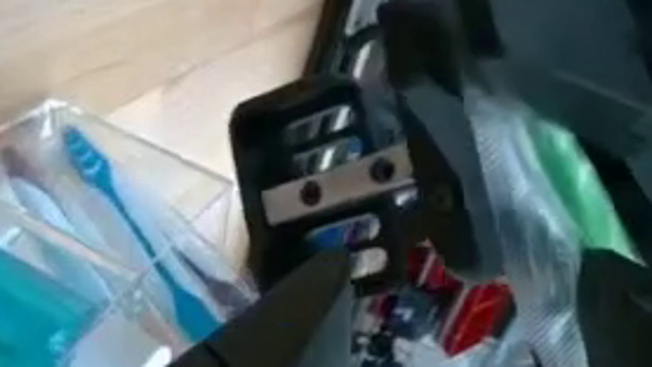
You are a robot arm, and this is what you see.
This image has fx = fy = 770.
From the lens, pixel column 267, row 297 is about 8.8 centimetres away.
Between pixel column 340, row 231 and pixel column 158, row 128, the one more in the foreground is pixel column 340, row 231.
Measured point to point, pixel column 363, row 147 and pixel column 340, row 231 are 2.3 centimetres apart.
Out of pixel column 264, row 274 and pixel column 31, row 154, closest to the camera is pixel column 264, row 274.
The photo places pixel column 205, row 137 at a depth of 46.4 centimetres.
Relative to the camera, pixel column 363, row 147 sits at a depth of 19.6 centimetres.
